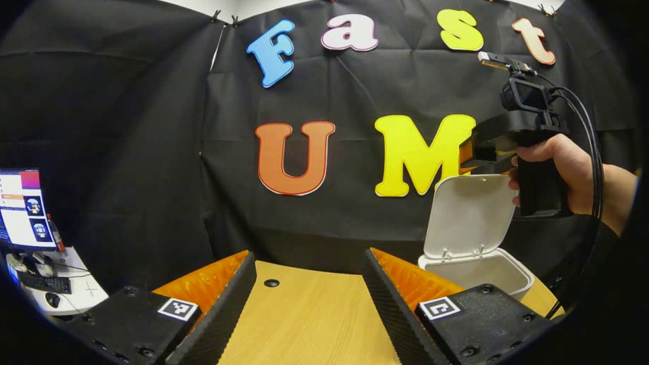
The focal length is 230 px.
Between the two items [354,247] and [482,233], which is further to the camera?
[354,247]

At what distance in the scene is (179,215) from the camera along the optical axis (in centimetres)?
73.8

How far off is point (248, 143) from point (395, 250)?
717 mm

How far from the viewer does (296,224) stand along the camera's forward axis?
81.9 cm

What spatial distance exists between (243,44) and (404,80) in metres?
0.718

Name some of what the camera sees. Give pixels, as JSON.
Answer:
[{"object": "lit monitor", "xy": [13, 207]}, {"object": "bare wooden table", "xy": [302, 333]}, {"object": "side desk", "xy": [72, 299]}]

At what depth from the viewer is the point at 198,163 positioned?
2.692 feet

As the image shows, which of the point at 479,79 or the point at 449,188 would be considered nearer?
the point at 449,188

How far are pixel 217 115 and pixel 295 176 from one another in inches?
17.25

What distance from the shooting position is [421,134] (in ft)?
2.230

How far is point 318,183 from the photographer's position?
78.8 cm

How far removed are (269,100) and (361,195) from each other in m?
0.526

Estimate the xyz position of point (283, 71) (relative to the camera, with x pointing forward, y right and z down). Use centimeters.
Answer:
(76.5, -15.8, -48.9)

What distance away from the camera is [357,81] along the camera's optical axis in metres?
0.698

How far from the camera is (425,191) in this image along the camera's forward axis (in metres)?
0.703

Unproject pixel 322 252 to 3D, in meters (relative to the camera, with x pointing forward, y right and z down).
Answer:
(0.809, -0.007, 0.302)

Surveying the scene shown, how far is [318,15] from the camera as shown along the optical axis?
67.8 centimetres

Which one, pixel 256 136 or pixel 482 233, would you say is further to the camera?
pixel 256 136
